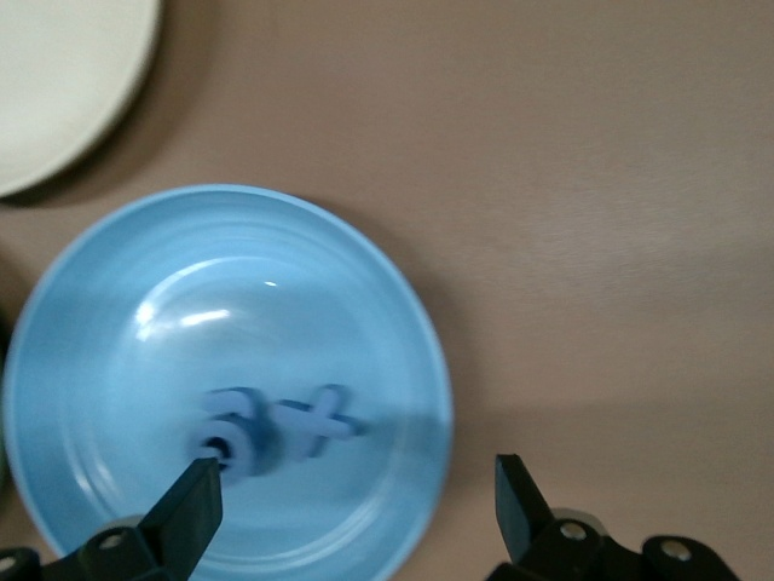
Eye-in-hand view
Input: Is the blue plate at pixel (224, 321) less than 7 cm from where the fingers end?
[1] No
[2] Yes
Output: 1
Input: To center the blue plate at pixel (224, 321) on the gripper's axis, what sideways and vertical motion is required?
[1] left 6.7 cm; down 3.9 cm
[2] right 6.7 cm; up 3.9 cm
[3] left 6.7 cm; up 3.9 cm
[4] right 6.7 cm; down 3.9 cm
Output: 3
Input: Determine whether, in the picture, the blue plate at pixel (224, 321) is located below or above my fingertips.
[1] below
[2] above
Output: 2
